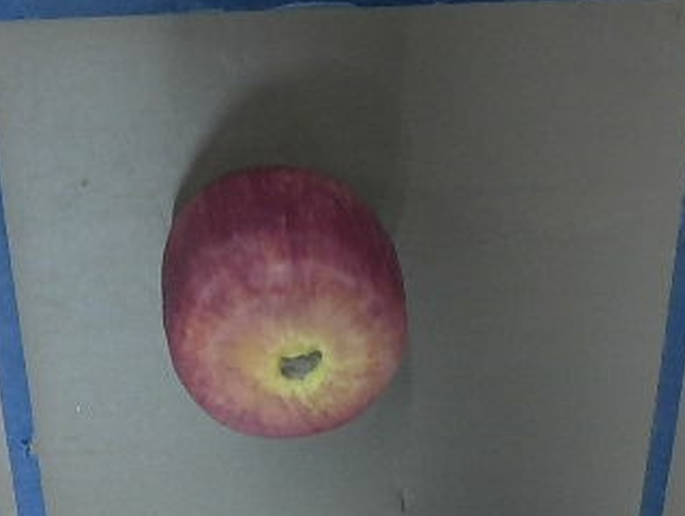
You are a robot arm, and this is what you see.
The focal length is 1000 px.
From the camera, how far is the surface at (x=576, y=102)? No need to be exact. Answer in a sentence.
Answer:
The camera sees the surface at (x=576, y=102) at a depth of 31 cm.
Determine whether the surface at (x=578, y=84) is positioned at a distance of less than 60 cm from the camera. Yes or no?
Answer:
yes
What is the distance between the surface at (x=613, y=413) and the surface at (x=153, y=459), measured point to point? No need to be exact. Answer in a sentence.
Answer:
The distance separating the surface at (x=613, y=413) and the surface at (x=153, y=459) is roughly 16 cm.
What's the distance from my viewpoint to the surface at (x=153, y=459)? No need to be exact. Answer in a sentence.
Answer:
The z-distance from the camera to the surface at (x=153, y=459) is 34 cm.
How far is the surface at (x=93, y=411) from me, looking through this camera? No need to be exact. Answer in a sentence.
Answer:
Looking through the camera, the surface at (x=93, y=411) is about 33 cm away.
Which of the surface at (x=613, y=413) and the surface at (x=660, y=24) is the camera farther from? Answer in a sentence.
Answer:
Of the surface at (x=613, y=413) and the surface at (x=660, y=24), the one with the larger depth is the surface at (x=613, y=413).
Given 10 cm, is the surface at (x=112, y=398) nearer the camera than that? Yes or no?
Answer:
no
How far do you reckon the surface at (x=578, y=84) is from the surface at (x=93, y=411)? No need to be exact. Answer in a sentence.
Answer:
The estimated distance from the surface at (x=93, y=411) to the surface at (x=578, y=84) is 19 cm.
